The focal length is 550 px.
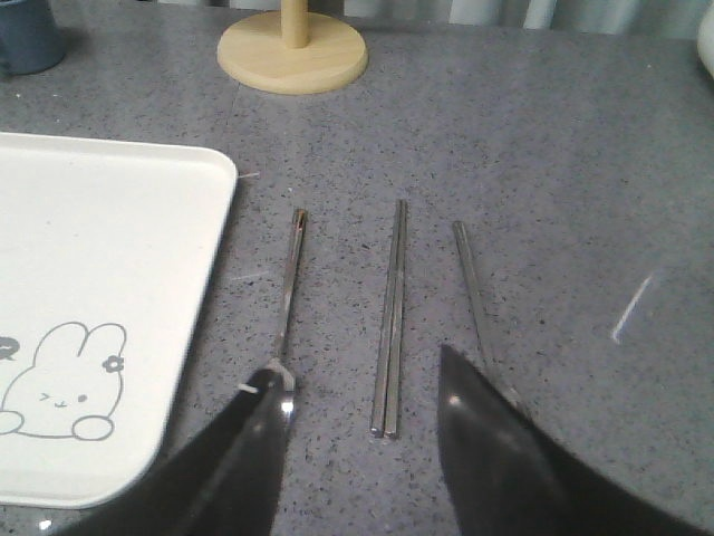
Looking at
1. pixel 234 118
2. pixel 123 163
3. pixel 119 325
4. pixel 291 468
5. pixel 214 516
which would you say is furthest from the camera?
pixel 234 118

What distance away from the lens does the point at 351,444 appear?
288 mm

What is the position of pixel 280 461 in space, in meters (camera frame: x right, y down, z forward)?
(-0.014, 0.041, 0.109)

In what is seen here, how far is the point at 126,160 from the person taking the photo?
42.8 centimetres

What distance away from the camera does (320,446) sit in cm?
28.7

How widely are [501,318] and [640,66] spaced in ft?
1.27

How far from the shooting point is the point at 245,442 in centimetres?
8.4

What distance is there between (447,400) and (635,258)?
0.34m

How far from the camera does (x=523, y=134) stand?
1.590 feet

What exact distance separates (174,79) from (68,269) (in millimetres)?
234

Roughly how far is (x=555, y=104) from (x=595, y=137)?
5.6cm

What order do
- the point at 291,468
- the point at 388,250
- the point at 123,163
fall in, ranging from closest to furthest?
1. the point at 291,468
2. the point at 388,250
3. the point at 123,163

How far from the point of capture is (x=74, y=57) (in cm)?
53.0

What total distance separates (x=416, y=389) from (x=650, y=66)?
47.0cm

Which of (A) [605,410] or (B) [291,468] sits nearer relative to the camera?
(B) [291,468]

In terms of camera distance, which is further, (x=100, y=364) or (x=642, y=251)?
(x=642, y=251)

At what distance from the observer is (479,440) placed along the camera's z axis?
0.284 ft

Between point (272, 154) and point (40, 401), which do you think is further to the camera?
point (272, 154)

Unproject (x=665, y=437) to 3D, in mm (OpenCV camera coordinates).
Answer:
(169, 99, 301)

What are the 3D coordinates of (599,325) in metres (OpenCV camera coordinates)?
(0.155, 0.044, 0.349)

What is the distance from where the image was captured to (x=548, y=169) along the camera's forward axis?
0.45 m

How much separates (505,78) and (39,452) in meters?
0.49

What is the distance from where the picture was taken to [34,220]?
1.249ft
